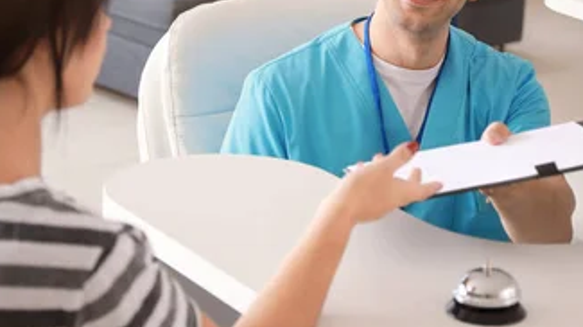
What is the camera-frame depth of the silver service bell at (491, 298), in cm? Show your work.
Edges: (448, 310), (525, 310)
Real size parallel to the image plane ≈ 7.8 cm
Size in pixels = 525 − 448 = 77 px
Focal length ≈ 1590 px
Depth = focal length × real size / size in pixels = 1590 × 7.8 / 77 = 161.1 cm
